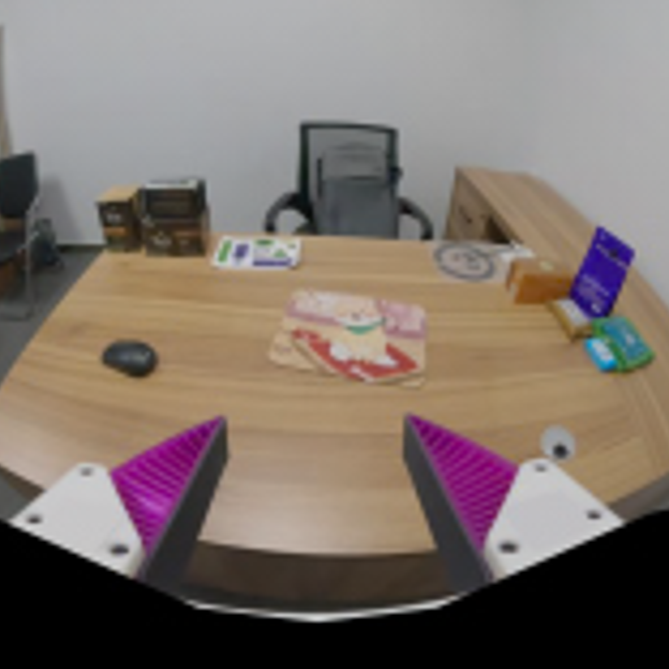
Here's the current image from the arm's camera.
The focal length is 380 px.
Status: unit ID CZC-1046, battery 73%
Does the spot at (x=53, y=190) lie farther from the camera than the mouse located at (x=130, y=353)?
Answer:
yes
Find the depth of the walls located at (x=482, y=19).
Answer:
I'd estimate 125.6 cm.
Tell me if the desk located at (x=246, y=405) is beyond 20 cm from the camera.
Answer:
yes
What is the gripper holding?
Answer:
The gripper is open and isn't holding anything.
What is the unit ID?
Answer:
CZC-1046
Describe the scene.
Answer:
A wooden desk stands in a room with plain pale walls, with a dark mesh-backed chair behind it. On the desk are a black mouse, mats with a cartoon animal picture, some boxes and a few colourful packets. Two gripper fingers with magenta ribbed inner parts reach in from the bottom of the view.
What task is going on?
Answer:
Unclear; perhaps tidying or moving desk items
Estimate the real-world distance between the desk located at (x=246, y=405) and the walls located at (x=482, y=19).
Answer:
approx 200.7 cm
